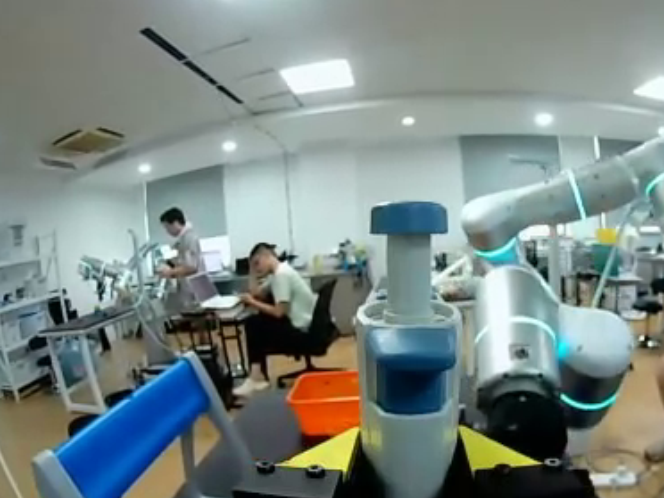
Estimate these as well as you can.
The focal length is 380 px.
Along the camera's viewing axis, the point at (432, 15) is 7.4 feet out.
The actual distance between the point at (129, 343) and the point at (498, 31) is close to 18.9 feet.
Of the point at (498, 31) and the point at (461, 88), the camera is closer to the point at (498, 31).
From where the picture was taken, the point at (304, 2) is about 6.7 feet away.
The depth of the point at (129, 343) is 16.1 feet.
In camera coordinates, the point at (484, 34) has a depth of 8.1 feet.
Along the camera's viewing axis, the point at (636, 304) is 9.1 feet out.
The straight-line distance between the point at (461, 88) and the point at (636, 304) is 9.6 feet.
